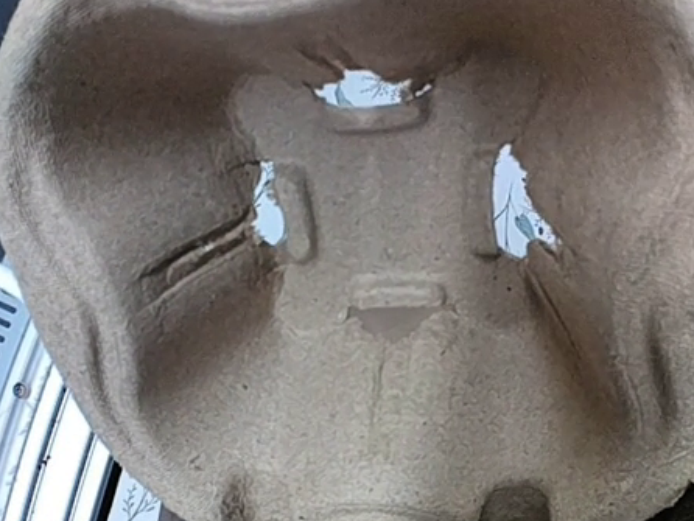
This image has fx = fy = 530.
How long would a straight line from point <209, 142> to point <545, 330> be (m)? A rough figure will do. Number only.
0.07
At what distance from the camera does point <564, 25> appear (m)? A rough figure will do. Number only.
0.06
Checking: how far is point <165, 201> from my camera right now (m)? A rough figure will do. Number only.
0.08
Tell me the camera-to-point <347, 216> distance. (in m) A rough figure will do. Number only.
0.10
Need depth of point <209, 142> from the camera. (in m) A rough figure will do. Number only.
0.09
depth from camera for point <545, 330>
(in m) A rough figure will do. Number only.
0.09
